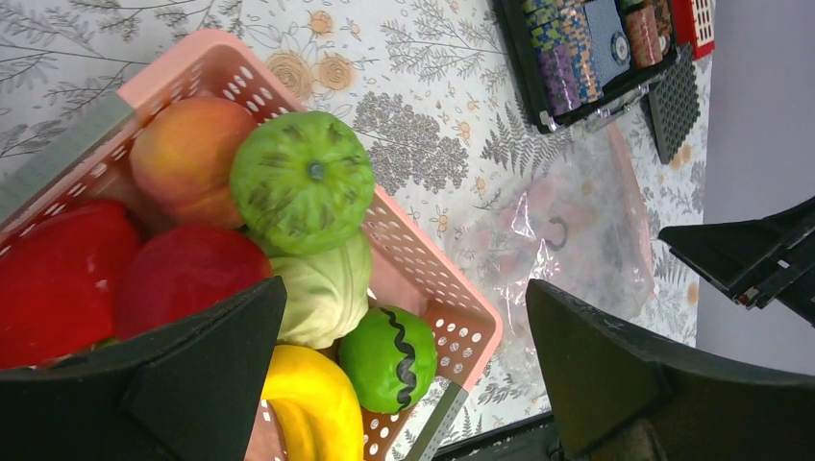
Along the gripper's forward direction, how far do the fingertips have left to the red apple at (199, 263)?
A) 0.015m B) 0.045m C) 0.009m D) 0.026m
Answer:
D
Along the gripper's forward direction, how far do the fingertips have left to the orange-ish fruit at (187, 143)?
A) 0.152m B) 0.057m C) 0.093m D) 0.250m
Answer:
C
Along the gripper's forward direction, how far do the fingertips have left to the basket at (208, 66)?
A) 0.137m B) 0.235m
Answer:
A
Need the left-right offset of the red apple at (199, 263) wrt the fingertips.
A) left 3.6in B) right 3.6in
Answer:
A
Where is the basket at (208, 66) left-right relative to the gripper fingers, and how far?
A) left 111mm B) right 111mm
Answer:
A
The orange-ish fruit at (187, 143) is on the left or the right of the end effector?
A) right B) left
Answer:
B
